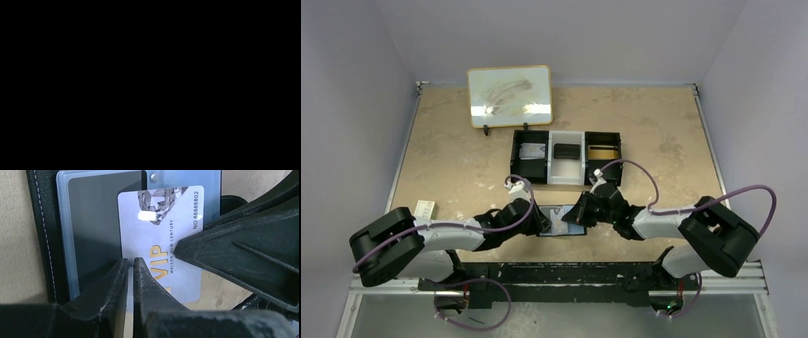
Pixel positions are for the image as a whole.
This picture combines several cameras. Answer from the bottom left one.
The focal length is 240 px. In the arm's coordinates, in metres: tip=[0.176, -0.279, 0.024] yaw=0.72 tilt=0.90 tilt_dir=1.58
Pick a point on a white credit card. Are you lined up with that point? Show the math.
White credit card: pixel (159, 221)
Going straight down, the gripper lands at: (117, 256)
Error right in the picture ~ 0.020 m
Error up in the picture ~ 0.024 m
Picture right, in the arm's axes = (cos(yaw), sin(yaw)) = (cos(0.72), sin(0.72)) = (0.752, 0.659)
Picture up, in the arm's axes = (-sin(yaw), cos(yaw)) = (-0.659, 0.752)
Move = error right * picture right + error up * picture up = 0.020 * (0.752, 0.659) + 0.024 * (-0.659, 0.752) = (-0.001, 0.031) m
Goal = tip + move = (0.176, -0.279) + (-0.001, 0.031) = (0.175, -0.248) m
Distance to move = sqrt((-0.001)**2 + 0.031**2) = 0.031 m
Lined up (within 0.02 m)? 0.031 >= 0.02, so no
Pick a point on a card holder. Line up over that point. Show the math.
Card holder: pixel (43, 227)
Going straight down, the gripper lands at: (117, 256)
Error right in the picture ~ -0.048 m
Error up in the picture ~ 0.027 m
Picture right, in the arm's axes = (cos(yaw), sin(yaw)) = (cos(0.72), sin(0.72)) = (0.752, 0.659)
Picture up, in the arm's axes = (-sin(yaw), cos(yaw)) = (-0.659, 0.752)
Move = error right * picture right + error up * picture up = -0.048 * (0.752, 0.659) + 0.027 * (-0.659, 0.752) = (-0.054, -0.011) m
Goal = tip + move = (0.176, -0.279) + (-0.054, -0.011) = (0.122, -0.290) m
Distance to move = sqrt((-0.054)**2 + (-0.011)**2) = 0.055 m
Lined up before moving (within 0.02 m)? 0.055 >= 0.02, so no
